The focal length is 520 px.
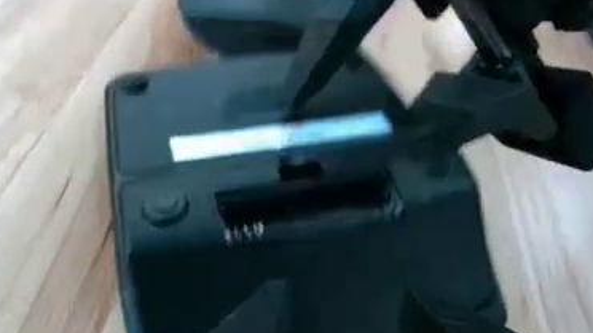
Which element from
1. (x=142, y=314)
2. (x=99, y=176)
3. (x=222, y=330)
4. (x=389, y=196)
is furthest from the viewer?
(x=99, y=176)

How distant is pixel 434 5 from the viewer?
0.233 meters

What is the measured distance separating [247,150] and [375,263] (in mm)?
58

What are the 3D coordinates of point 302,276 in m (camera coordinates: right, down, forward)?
(0.002, 0.033, 0.150)

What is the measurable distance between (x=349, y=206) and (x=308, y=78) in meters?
0.052

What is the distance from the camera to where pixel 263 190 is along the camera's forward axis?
0.161 metres

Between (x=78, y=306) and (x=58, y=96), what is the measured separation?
3.76 inches

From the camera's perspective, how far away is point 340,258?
6.07 inches

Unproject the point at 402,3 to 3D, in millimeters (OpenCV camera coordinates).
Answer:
(90, -137, 449)

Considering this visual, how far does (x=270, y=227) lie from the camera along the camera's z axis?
0.508 ft

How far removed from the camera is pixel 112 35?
0.253 meters

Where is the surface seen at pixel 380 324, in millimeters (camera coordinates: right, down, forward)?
(26, 48, 154)

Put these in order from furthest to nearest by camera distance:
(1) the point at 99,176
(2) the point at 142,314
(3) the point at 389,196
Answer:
(1) the point at 99,176 → (3) the point at 389,196 → (2) the point at 142,314

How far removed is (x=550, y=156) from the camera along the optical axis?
0.239m

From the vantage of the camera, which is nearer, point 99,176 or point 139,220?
point 139,220

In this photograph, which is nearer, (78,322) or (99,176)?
(78,322)

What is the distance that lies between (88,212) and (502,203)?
229mm

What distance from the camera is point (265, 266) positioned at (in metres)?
0.148

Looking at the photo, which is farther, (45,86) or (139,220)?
(45,86)

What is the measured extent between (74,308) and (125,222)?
33 millimetres

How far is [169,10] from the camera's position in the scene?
289mm

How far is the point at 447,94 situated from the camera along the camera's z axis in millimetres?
221

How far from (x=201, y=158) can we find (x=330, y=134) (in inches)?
1.86
